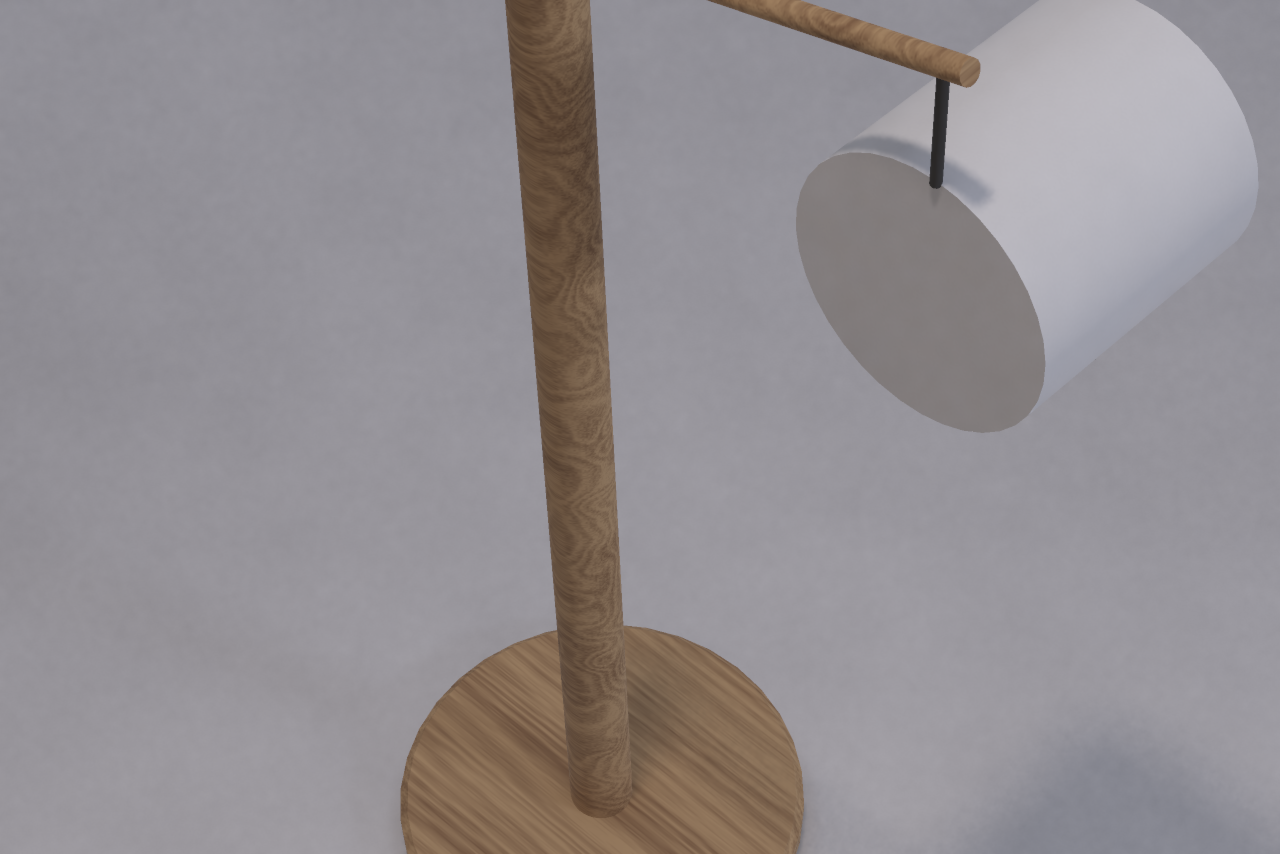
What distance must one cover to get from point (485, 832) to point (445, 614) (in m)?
0.110

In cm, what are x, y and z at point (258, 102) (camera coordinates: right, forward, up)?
(-17.1, 154.5, 14.5)

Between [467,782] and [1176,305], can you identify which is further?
[1176,305]

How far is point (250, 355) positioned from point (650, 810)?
0.286 meters

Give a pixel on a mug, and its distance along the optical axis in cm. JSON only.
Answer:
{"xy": [1028, 210], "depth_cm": 87.9}

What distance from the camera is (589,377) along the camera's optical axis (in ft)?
3.565

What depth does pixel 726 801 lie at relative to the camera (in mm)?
1315

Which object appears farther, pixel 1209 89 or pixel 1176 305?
pixel 1176 305

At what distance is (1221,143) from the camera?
3.000 ft

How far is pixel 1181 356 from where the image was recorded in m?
1.450

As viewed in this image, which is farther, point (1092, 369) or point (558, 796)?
point (1092, 369)

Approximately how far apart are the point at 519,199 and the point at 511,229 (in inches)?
0.67

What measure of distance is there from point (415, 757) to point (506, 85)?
1.167 ft

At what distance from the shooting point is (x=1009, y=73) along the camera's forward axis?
2.974 feet

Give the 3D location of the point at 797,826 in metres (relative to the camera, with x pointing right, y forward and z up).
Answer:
(0.060, 1.310, -0.151)

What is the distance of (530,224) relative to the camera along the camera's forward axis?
3.377 feet

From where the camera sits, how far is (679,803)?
4.315ft

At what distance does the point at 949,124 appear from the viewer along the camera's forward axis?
35.14 inches
